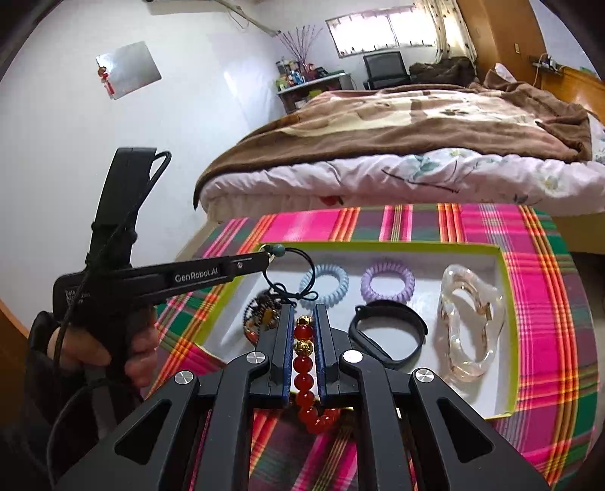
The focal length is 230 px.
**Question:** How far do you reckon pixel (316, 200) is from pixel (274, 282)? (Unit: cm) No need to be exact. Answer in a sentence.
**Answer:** In the real scene, pixel (316, 200) and pixel (274, 282) are separated by 42 centimetres, point to point.

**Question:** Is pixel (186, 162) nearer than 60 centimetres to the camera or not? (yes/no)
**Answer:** No.

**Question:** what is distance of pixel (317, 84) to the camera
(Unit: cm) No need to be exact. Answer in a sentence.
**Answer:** From the viewpoint of this photo, pixel (317, 84) is 203 centimetres away.

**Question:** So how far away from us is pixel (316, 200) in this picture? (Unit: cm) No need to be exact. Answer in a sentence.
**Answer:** Pixel (316, 200) appears at a camera distance of 65 centimetres.

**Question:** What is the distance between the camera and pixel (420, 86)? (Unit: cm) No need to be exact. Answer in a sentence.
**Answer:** From the lens, pixel (420, 86) is about 121 centimetres away.

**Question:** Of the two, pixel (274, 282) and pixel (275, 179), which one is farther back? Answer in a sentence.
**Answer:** Of pixel (274, 282) and pixel (275, 179), the camera is farther from pixel (275, 179).

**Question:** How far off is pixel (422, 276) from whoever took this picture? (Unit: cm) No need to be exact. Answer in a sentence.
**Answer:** The distance from the camera to pixel (422, 276) comes out to 21 centimetres.

